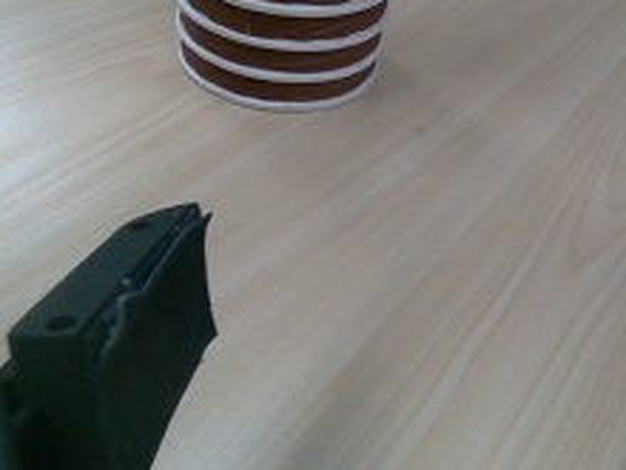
(1) Estimate, in the real 3D scene, the distance from the surface at (385, 61) to the surface at (92, 7). In millimeters, please. Just the number.
Solution: 135
(2) I need the depth offset of the surface at (92, 7) relative to the surface at (351, 180), please. In millimeters, please. Just the number.
Solution: 63
(3) Tell me how far into the scene the surface at (285, 81) sits, measured from the camera. In millimeters, please. Just the number.
Solution: 234
(4) What's the distance to the surface at (385, 61) from the camera position in millimeters? Just the number.
Solution: 282
(5) How far apart are the surface at (291, 263) and the surface at (334, 431) in real space, point to point in millimeters? Just the number.
Solution: 55
